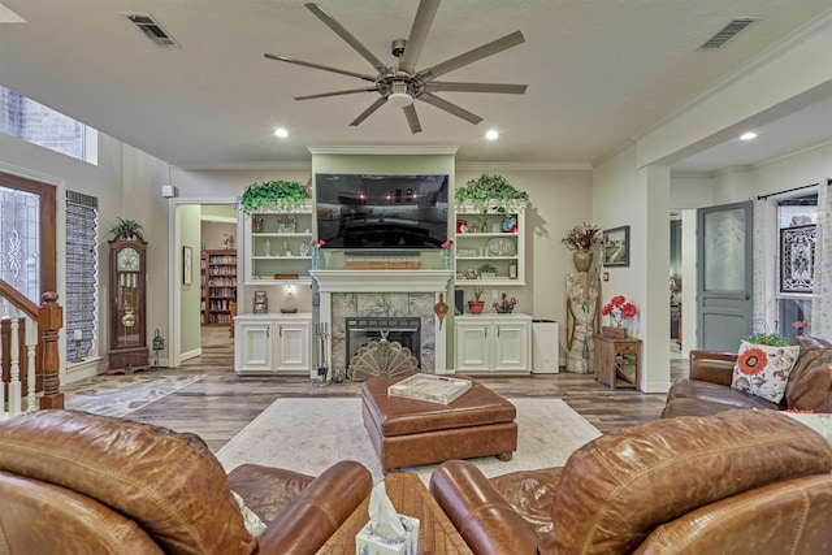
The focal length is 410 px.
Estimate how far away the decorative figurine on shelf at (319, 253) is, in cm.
507.4
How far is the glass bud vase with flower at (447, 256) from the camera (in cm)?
509.0
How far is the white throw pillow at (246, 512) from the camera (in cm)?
114.9
